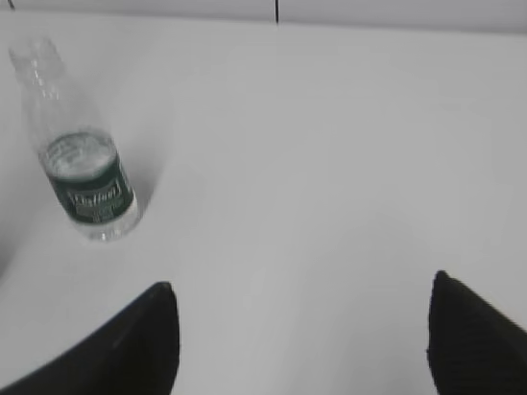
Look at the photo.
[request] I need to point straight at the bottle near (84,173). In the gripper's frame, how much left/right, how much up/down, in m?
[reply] The in-plane displacement from the gripper axis to the bottle near (84,173) amounts to 0.172m to the left and 0.055m down.
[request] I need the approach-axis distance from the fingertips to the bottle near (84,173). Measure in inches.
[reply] About 10.4in.
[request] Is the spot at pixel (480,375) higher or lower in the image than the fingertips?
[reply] The spot at pixel (480,375) is lower in the image.
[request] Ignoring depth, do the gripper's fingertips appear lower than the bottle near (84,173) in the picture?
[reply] Yes.
